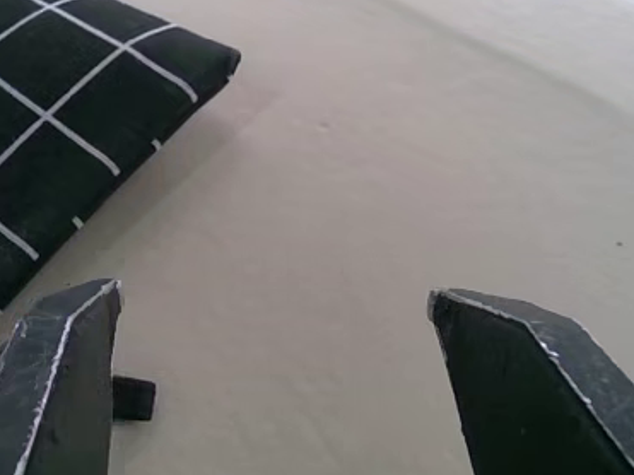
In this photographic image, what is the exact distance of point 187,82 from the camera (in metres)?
0.203

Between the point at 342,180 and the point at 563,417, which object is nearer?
the point at 563,417

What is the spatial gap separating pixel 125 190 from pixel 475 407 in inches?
5.17

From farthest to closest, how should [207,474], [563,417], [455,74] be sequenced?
[455,74], [207,474], [563,417]

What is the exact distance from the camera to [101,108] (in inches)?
7.76

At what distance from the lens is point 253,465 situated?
0.489 feet

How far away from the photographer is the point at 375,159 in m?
0.194

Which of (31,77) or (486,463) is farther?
(31,77)

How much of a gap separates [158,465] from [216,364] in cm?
2.7

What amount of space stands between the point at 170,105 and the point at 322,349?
3.48 inches

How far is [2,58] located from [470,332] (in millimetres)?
181

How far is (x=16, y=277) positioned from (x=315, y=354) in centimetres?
8.4

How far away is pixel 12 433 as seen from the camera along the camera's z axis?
0.059 metres

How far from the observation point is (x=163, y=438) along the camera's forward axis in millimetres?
153

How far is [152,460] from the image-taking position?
5.93 inches

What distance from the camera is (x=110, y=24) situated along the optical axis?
0.706ft

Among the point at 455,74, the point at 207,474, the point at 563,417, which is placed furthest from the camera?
the point at 455,74

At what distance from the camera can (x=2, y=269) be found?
17.5cm

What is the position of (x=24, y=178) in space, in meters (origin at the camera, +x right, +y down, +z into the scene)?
(-0.085, -0.017, 0.186)

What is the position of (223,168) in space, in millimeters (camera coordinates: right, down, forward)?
(-27, -20, 194)

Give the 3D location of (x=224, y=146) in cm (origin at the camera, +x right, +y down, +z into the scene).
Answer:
(-2.7, -2.7, 19.7)
